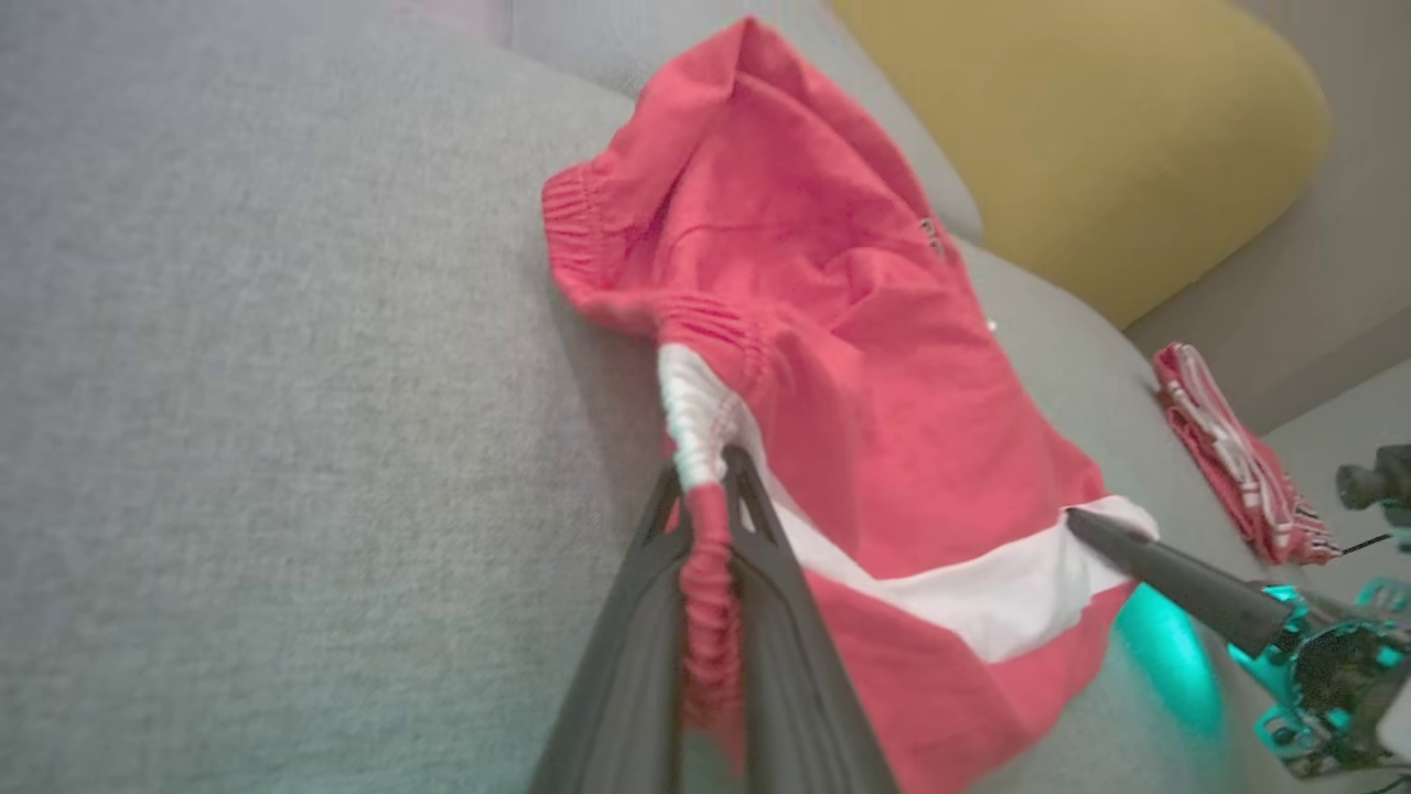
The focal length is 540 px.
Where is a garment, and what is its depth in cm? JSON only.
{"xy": [752, 246], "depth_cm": 18.4}
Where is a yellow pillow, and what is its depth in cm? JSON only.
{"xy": [1124, 114], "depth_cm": 62.5}
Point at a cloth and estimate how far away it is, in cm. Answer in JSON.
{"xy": [1285, 533], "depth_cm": 36.4}
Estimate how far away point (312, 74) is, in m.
0.183
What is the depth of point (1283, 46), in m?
0.551
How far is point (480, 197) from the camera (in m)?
0.181
